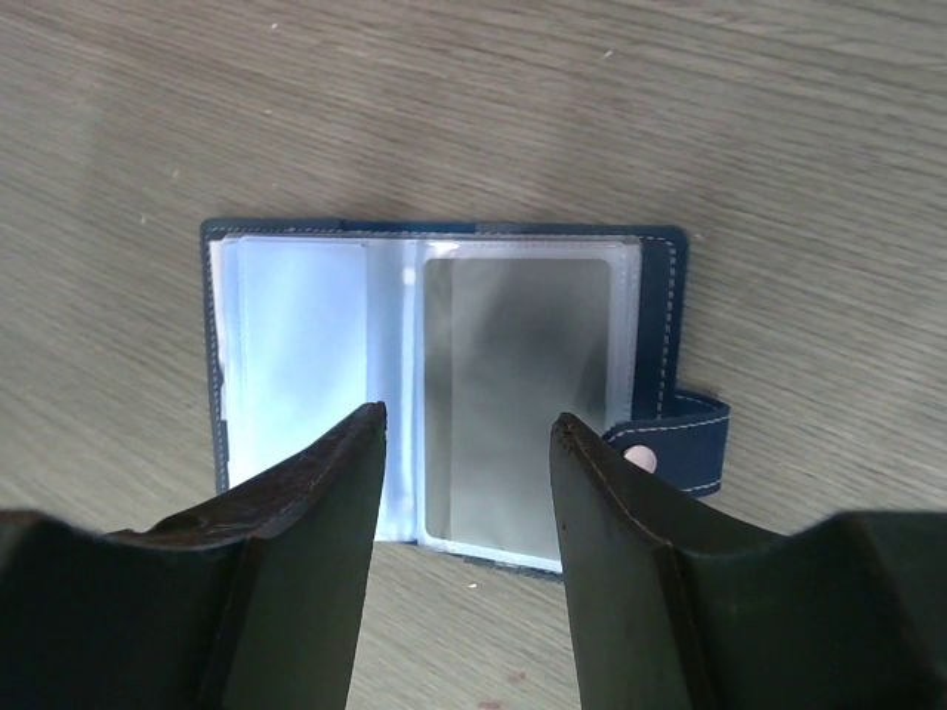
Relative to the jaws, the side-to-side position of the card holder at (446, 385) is 6 millimetres left.
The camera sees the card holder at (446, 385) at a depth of 170 millimetres.
